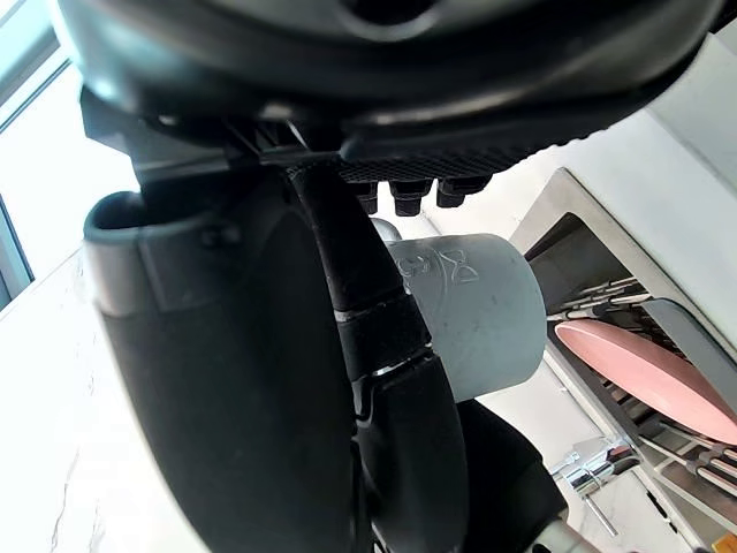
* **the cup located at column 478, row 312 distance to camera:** 11.8 centimetres
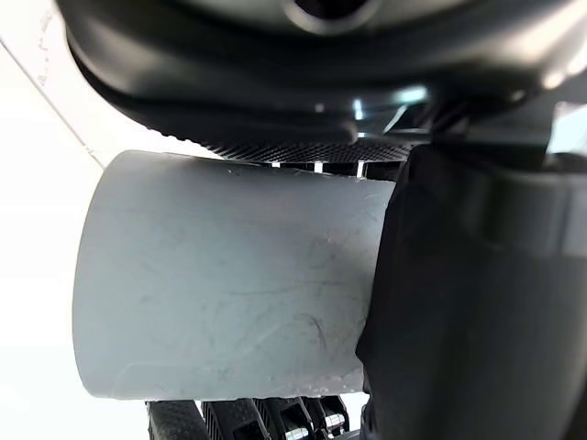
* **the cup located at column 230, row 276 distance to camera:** 6.3 centimetres
